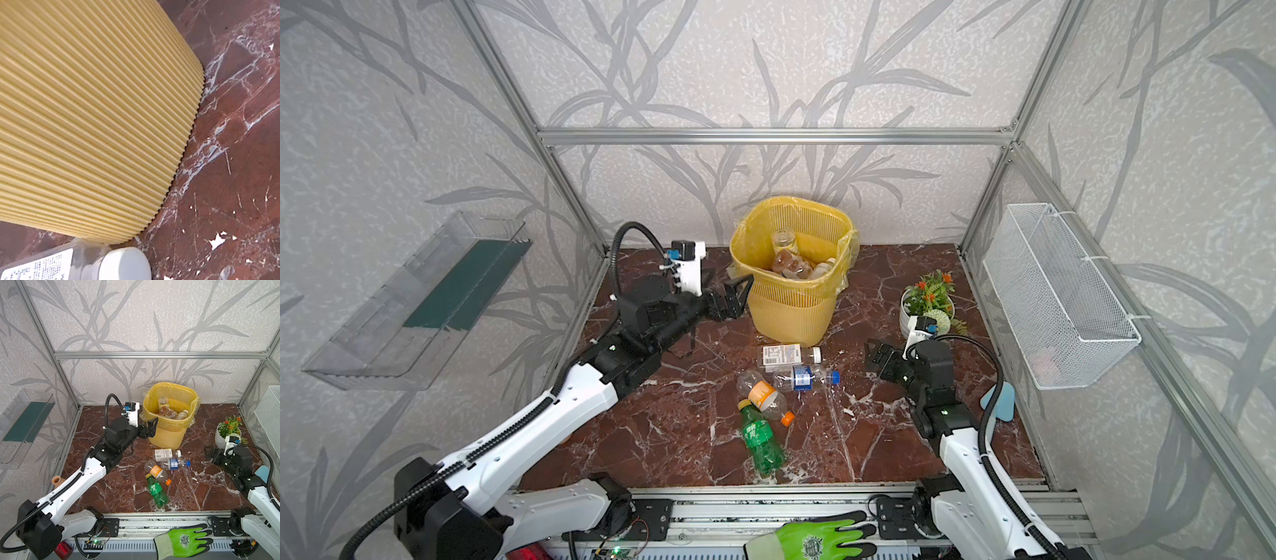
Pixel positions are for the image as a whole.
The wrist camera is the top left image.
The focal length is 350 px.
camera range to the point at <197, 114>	324 millimetres
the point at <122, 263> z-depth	264 millimetres
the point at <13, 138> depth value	211 millimetres
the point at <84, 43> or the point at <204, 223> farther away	the point at <204, 223>
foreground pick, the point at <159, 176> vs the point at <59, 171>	the point at <59, 171>
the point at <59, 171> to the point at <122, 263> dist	81 millimetres
